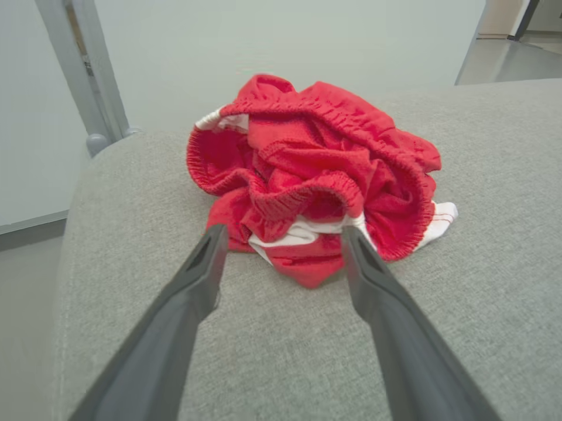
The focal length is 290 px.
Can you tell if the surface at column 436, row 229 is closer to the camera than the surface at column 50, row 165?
Yes
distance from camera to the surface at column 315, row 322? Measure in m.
0.154 m
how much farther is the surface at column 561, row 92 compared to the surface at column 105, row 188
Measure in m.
0.180 m
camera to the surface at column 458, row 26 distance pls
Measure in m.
0.787 m
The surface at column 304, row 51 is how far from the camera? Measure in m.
0.641 m
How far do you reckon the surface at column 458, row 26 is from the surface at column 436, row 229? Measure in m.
0.879 m
